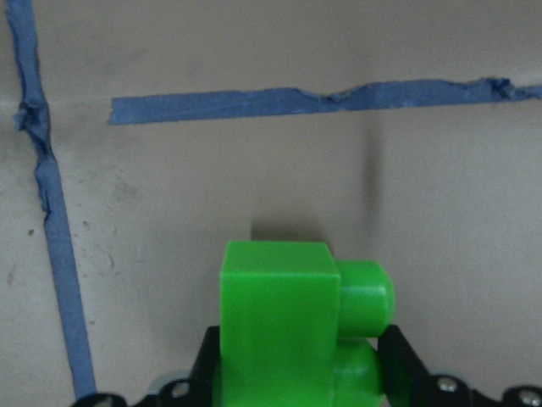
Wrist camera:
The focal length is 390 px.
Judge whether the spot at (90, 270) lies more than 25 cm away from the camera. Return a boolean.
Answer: false
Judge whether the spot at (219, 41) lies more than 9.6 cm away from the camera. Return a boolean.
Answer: true
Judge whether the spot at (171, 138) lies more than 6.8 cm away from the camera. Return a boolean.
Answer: true
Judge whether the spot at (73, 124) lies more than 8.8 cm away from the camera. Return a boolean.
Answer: true
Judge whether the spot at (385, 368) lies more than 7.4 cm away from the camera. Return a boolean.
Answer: true
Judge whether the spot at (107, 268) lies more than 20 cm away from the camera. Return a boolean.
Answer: false
